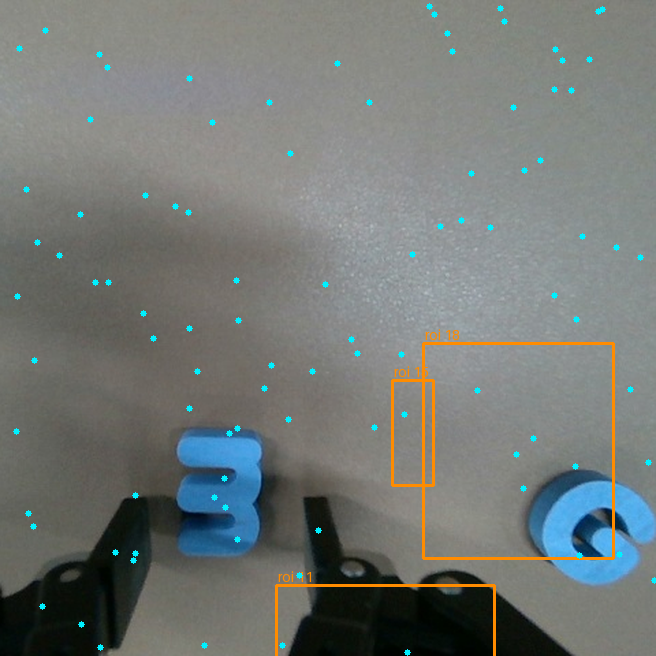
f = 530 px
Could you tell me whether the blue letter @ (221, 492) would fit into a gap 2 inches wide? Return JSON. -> {"result": true}
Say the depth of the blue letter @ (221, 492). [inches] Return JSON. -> {"result_in": 6}
